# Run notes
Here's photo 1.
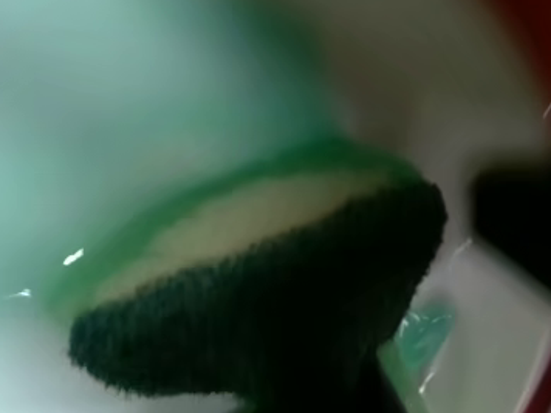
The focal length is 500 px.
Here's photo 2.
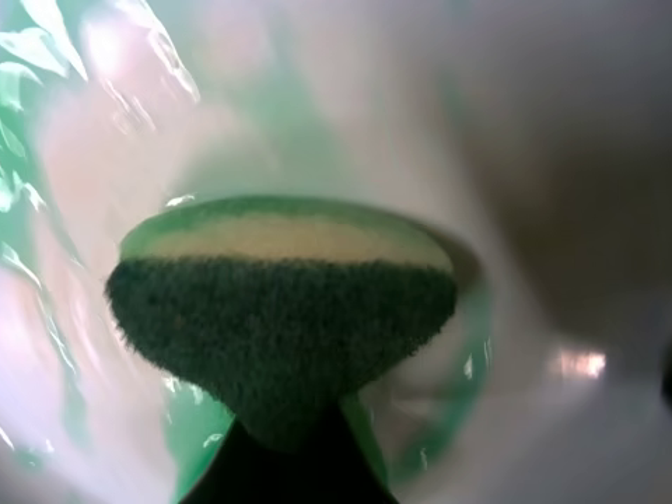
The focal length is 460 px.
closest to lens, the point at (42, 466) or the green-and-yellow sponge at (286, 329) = the green-and-yellow sponge at (286, 329)
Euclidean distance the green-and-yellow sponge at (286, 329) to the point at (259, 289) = 8 mm
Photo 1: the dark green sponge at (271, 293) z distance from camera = 66 mm
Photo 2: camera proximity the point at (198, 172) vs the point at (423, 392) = the point at (198, 172)
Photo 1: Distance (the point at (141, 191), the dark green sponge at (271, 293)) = 22 mm
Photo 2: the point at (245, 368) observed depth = 74 mm
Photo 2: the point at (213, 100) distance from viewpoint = 75 mm
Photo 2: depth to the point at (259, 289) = 74 mm
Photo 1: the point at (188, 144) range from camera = 67 mm
